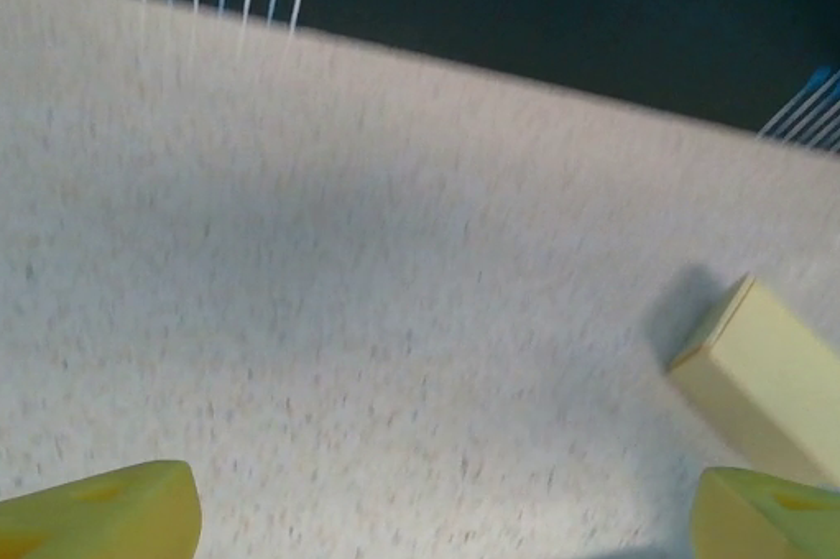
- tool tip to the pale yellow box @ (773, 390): 407 millimetres.
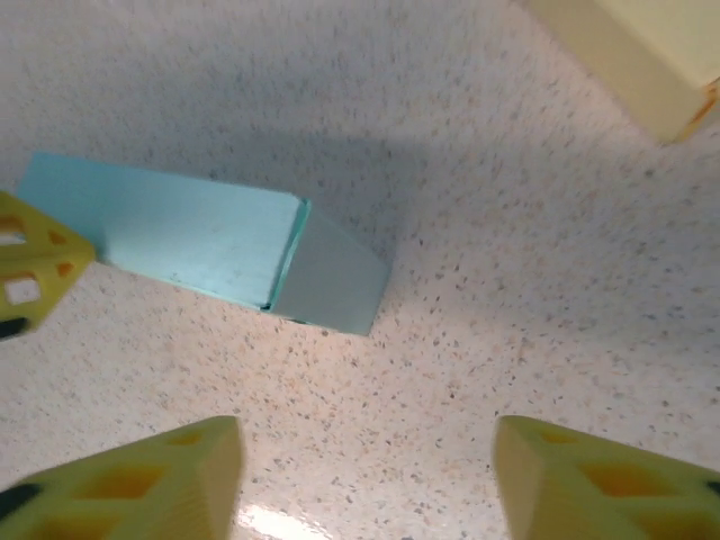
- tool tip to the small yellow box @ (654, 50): 195 millimetres.
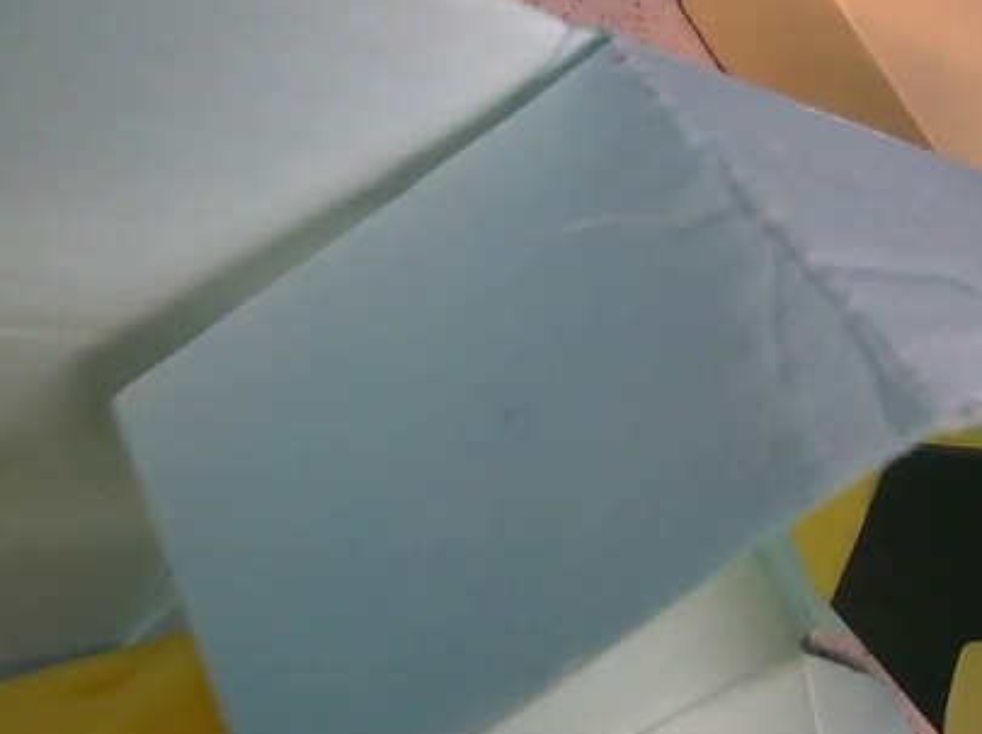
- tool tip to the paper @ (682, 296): 51 millimetres.
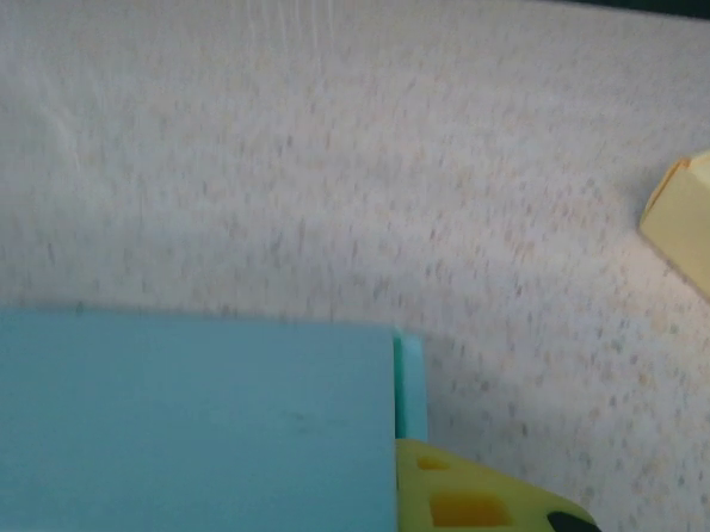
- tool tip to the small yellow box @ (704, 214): 181 millimetres.
